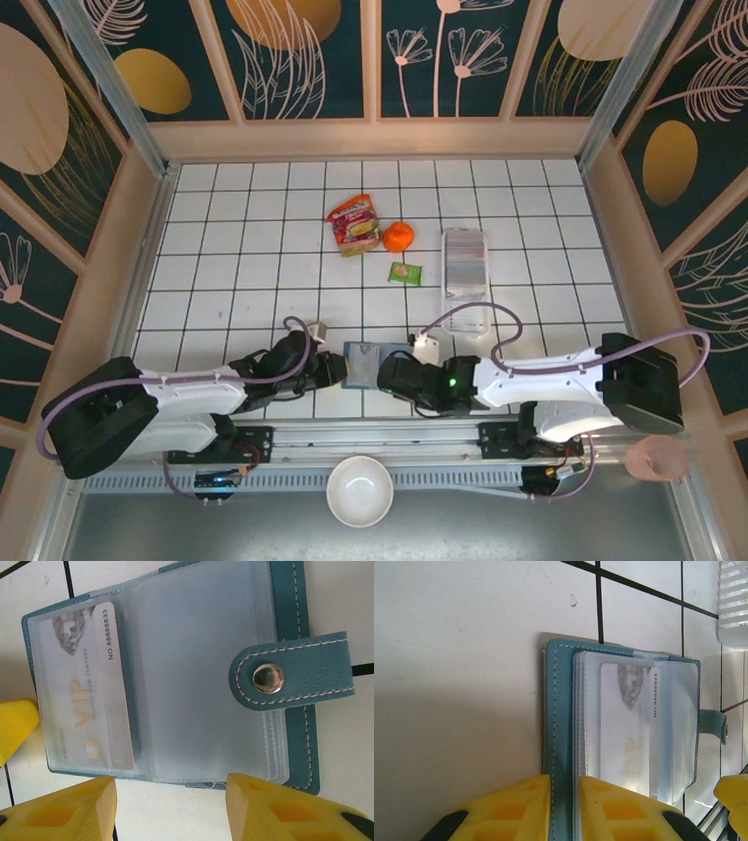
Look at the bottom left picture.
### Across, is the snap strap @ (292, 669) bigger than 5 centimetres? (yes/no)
no

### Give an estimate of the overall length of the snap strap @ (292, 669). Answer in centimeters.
3.7 centimetres

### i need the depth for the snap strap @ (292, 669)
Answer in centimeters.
7.9 centimetres

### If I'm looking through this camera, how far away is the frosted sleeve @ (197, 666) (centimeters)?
11.3 centimetres

